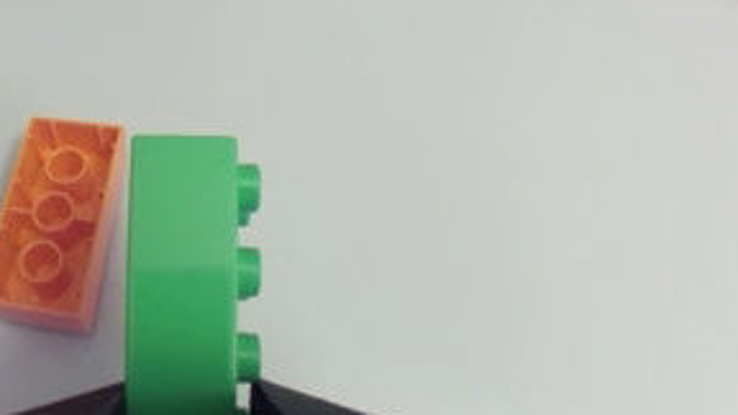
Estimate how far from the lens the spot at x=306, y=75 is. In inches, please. 9 in
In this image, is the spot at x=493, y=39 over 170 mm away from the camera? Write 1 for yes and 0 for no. 1
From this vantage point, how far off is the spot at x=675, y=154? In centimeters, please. 27 cm
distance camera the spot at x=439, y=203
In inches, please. 8 in
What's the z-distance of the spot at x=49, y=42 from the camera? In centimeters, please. 20 cm
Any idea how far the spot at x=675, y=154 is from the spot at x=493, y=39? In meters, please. 0.11 m
